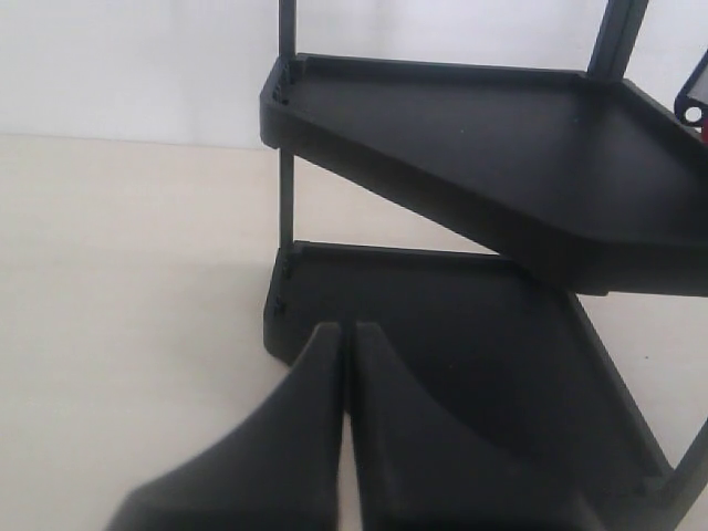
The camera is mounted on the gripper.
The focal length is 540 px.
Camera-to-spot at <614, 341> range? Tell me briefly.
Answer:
43.1 centimetres, roughly.
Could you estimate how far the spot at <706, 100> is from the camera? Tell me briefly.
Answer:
About 30.3 centimetres.
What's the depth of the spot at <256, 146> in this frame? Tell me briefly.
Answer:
Around 67.3 centimetres.
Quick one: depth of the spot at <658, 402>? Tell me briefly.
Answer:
Depth: 38.2 centimetres.
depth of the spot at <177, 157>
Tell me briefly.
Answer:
Its depth is about 64.3 centimetres.
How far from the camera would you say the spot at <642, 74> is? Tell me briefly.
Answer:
Around 62.5 centimetres.
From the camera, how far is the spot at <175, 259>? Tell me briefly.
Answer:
Roughly 47.7 centimetres.
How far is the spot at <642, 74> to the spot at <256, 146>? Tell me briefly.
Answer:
Best guess: 45.7 centimetres.
